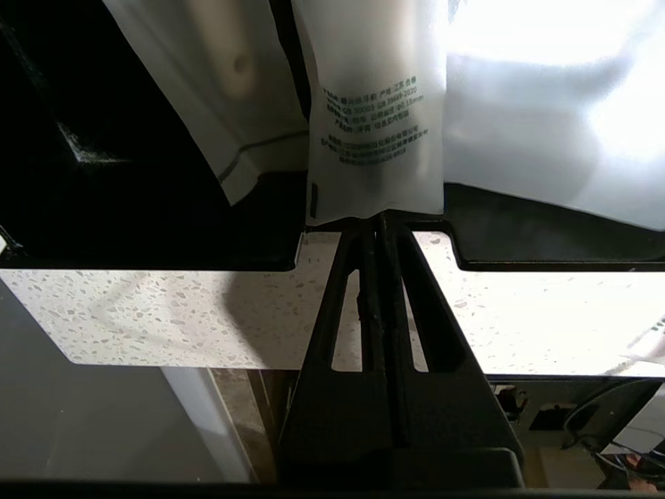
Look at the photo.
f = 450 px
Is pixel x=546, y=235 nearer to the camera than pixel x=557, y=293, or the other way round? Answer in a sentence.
Pixel x=546, y=235 is nearer the lens.
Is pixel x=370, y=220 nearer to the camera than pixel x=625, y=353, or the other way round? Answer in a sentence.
Pixel x=370, y=220 is nearer the lens.
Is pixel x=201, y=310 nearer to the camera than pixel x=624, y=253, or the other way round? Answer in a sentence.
Pixel x=624, y=253 is nearer the lens.
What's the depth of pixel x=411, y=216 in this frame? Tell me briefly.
About 4.8 in.
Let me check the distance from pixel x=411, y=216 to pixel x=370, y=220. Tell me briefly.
0.4 in
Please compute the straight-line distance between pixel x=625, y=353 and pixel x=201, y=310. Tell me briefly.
Looks like 8.5 in.
